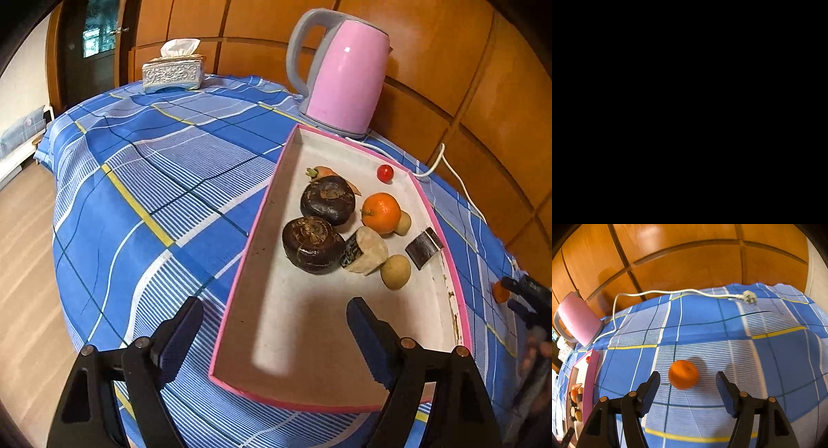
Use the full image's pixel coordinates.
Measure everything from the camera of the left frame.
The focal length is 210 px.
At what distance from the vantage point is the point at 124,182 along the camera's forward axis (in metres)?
0.165

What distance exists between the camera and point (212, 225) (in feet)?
0.515

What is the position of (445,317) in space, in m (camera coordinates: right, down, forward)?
(0.158, 0.071, 0.138)

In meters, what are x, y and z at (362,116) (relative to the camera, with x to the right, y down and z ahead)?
(0.161, -0.228, 0.319)

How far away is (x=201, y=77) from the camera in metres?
0.425

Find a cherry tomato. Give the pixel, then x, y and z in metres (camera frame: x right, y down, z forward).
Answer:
[386, 173], at (0.156, -0.093, 0.258)

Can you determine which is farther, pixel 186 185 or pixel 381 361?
pixel 186 185

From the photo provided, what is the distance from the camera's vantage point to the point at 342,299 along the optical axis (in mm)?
140

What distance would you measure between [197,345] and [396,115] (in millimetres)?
584

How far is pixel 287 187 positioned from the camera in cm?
20.6

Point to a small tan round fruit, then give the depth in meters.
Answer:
(396, 271), 0.142 meters

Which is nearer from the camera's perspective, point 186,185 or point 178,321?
point 178,321

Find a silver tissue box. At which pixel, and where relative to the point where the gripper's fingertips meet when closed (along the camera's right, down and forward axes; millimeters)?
(173, 73), offset (-263, -466, 245)

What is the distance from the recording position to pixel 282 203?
189mm

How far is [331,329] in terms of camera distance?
12.5cm

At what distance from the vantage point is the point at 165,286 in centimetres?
12.4

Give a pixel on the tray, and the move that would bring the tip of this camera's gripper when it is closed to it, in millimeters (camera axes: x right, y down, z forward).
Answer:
(345, 406), offset (34, 45, -57)

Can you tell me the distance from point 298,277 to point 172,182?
144mm

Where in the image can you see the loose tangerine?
(499,292)

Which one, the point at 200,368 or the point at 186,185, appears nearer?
the point at 200,368

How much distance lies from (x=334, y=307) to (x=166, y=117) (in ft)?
1.240

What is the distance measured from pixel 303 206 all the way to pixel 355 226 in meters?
0.057

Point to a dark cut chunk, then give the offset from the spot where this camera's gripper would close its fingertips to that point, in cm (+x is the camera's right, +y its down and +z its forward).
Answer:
(424,247), offset (14.0, -2.8, 3.0)
